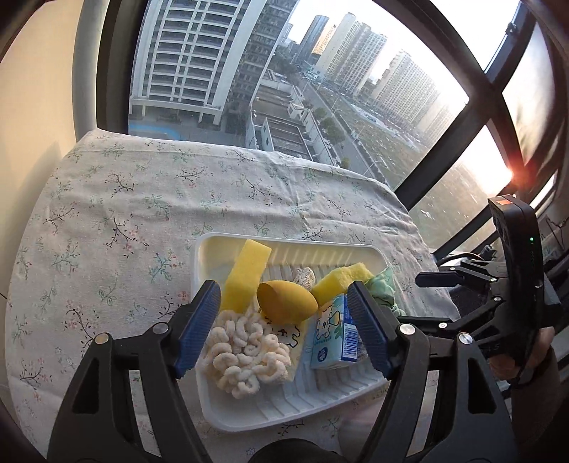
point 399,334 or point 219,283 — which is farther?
point 219,283

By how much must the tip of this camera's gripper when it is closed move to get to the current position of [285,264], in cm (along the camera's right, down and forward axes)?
(0.3, 1.1, 14.3)

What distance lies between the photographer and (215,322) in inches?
6.37

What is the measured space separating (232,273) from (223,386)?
95 millimetres

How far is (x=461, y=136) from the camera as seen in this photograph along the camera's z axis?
582 millimetres

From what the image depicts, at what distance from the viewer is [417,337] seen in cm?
6.5

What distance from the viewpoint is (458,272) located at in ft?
0.592

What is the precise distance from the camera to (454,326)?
11.3 cm

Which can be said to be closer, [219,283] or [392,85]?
[219,283]

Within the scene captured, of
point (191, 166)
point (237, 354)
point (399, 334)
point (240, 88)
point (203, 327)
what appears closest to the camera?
point (399, 334)

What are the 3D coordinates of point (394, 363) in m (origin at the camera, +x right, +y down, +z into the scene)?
(0.040, 0.048, 0.060)

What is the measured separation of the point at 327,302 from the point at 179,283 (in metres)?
0.160

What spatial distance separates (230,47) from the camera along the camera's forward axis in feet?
1.474

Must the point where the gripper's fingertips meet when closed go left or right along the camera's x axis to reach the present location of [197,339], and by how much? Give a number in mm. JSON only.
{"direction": "left", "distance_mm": 37}

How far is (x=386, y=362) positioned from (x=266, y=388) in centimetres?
16.2

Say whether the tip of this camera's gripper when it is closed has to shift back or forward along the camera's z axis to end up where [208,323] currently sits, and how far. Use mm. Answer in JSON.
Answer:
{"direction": "back", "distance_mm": 34}

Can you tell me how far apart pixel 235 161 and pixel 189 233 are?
0.556 ft

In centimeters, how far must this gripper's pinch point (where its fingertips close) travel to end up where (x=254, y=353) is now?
6.2

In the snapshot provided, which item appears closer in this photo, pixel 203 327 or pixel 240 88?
pixel 203 327

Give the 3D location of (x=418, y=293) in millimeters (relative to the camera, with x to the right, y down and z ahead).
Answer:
(261, 126, 351)

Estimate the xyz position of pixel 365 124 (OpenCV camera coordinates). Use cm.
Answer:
(31.1, -38.8, 71.9)

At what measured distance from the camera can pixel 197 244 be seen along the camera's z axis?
0.210 metres

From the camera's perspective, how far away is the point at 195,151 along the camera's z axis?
0.339m

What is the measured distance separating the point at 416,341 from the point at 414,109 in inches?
35.47

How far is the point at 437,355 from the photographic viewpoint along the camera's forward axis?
0.056 metres

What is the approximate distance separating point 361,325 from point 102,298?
8.95 inches

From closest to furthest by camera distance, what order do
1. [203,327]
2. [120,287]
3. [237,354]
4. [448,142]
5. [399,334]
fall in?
1. [399,334]
2. [203,327]
3. [237,354]
4. [120,287]
5. [448,142]
